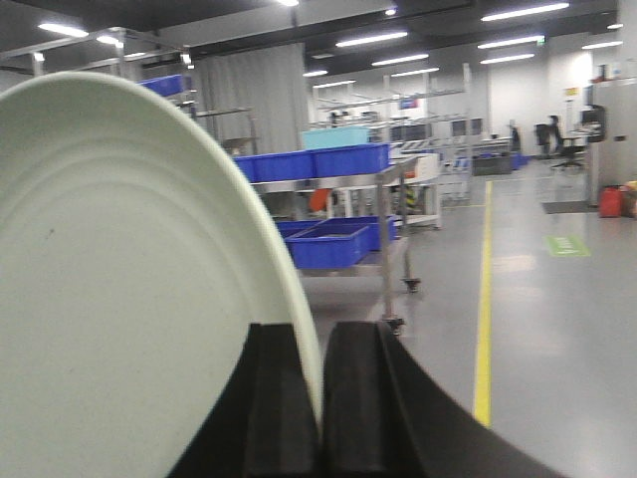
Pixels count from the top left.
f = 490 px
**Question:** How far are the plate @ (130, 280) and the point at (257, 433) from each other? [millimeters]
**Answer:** 98

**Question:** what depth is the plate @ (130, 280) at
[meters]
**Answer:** 0.162

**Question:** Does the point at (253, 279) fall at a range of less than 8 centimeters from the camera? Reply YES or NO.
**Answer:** NO

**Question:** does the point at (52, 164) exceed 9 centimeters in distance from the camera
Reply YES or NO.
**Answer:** YES

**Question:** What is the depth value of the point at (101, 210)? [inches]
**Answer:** 6.6

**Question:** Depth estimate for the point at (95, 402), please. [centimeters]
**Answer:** 16.7

